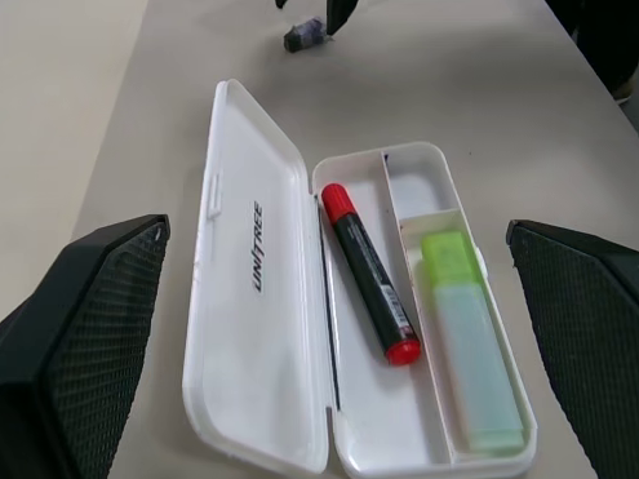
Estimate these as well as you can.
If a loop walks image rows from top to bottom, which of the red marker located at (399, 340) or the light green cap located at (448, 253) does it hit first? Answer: The light green cap
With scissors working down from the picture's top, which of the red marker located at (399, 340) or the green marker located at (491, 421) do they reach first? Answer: The red marker
